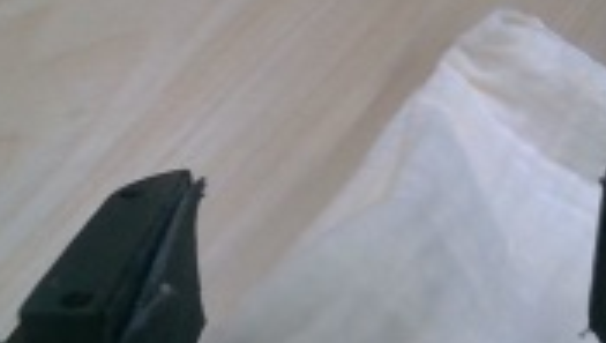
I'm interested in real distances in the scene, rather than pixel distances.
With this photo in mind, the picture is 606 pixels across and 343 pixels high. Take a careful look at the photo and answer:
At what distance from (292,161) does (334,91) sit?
0.025 m

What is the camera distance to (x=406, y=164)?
6.87 inches

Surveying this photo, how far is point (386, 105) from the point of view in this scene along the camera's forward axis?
0.644 feet

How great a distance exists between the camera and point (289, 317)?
148 mm

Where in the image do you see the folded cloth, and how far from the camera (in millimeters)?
[559, 334], 168 millimeters

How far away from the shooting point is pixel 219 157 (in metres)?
0.178

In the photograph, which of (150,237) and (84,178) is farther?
(84,178)

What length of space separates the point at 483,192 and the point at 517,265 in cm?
2.0

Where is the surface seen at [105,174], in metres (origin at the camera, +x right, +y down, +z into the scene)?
(-0.044, 0.001, 0.170)

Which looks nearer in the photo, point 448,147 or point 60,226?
point 60,226

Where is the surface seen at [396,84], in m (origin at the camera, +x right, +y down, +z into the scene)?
(0.025, -0.023, 0.201)

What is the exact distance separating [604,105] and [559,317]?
0.214 feet

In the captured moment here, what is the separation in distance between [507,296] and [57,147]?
0.106m

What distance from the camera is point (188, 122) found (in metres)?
0.181

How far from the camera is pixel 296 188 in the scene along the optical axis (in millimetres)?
178

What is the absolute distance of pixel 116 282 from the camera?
74 mm

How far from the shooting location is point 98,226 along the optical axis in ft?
0.283
